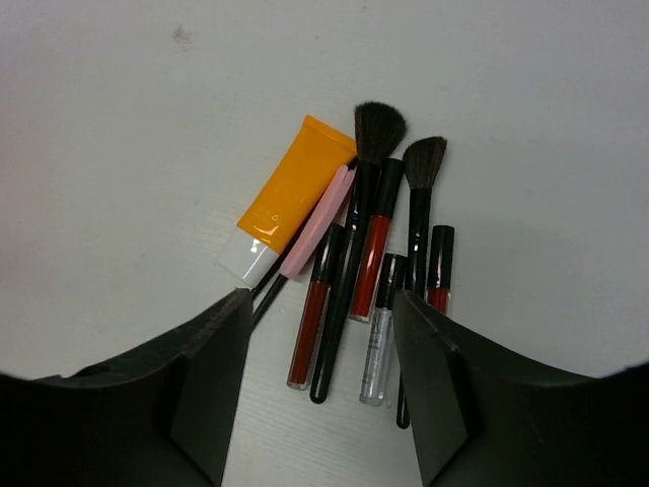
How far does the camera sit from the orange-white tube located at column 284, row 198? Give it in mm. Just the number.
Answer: 253
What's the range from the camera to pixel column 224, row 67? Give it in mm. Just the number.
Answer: 294
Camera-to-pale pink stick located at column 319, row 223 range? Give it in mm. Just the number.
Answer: 246
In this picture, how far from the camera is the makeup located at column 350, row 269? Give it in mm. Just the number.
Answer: 245
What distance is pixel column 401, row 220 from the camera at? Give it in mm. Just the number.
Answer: 254
